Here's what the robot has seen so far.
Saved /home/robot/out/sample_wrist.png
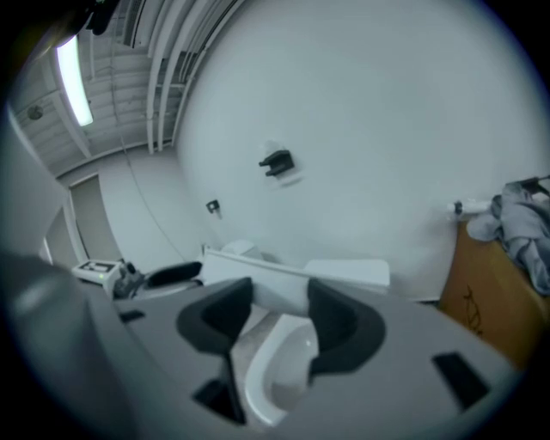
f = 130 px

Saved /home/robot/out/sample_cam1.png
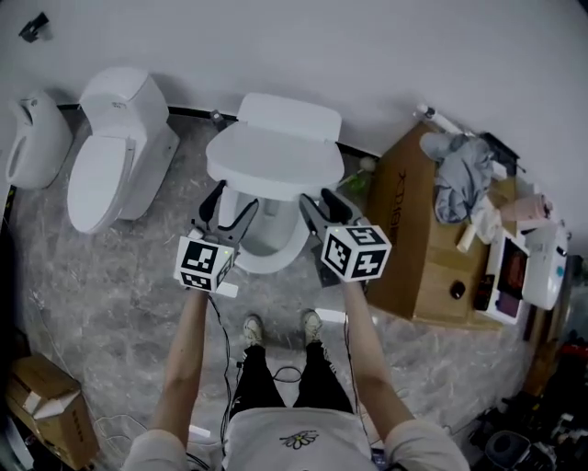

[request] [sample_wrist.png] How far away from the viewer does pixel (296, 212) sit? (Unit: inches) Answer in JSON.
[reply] {"answer_in": 31.7}
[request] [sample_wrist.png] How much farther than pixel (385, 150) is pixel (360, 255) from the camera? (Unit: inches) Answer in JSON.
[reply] {"answer_in": 9.2}
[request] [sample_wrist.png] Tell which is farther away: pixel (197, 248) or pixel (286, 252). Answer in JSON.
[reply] {"answer": "pixel (197, 248)"}
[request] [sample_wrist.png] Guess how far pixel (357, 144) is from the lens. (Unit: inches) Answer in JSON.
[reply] {"answer_in": 18.0}
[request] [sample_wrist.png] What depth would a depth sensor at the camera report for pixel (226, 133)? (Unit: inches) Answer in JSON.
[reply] {"answer_in": 37.0}
